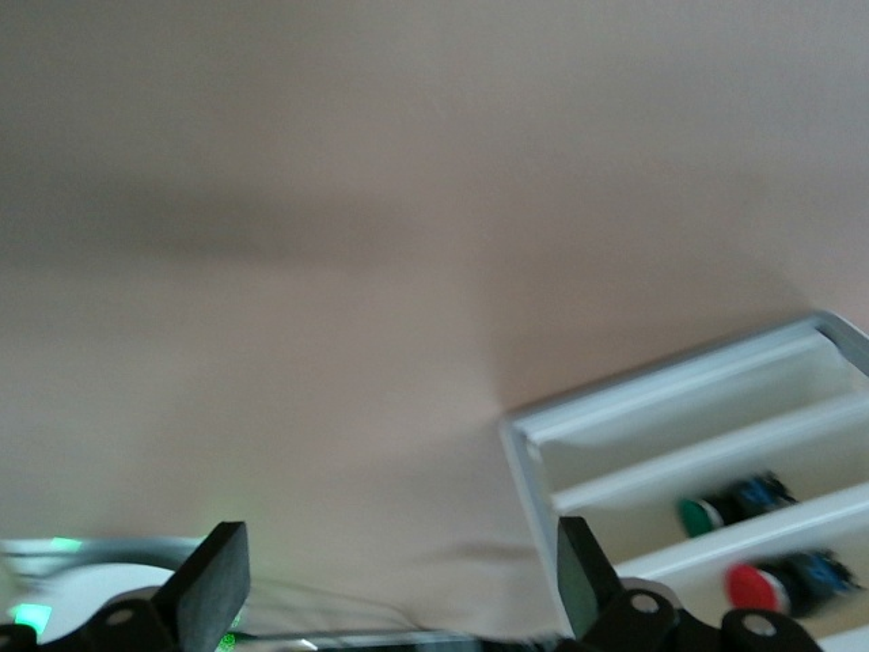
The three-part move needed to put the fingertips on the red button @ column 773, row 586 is 23 cm right, 12 cm down and 17 cm forward.
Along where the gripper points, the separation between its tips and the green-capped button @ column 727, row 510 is 23 cm.
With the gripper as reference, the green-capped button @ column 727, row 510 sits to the right.
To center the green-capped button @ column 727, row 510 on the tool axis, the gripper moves 23 cm right and 10 cm down.
